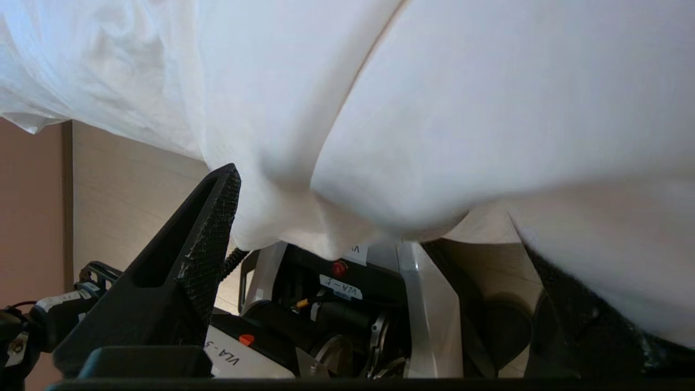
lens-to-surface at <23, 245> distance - 155.7 centimeters
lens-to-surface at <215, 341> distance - 44.8 centimeters
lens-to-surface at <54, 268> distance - 167.3 centimeters
